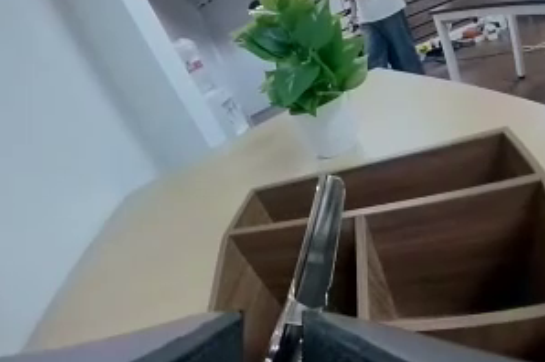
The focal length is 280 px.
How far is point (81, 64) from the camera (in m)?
0.934
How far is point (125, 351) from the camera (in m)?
0.065
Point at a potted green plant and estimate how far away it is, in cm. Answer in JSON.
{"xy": [295, 31], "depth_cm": 34.6}
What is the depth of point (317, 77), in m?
0.362
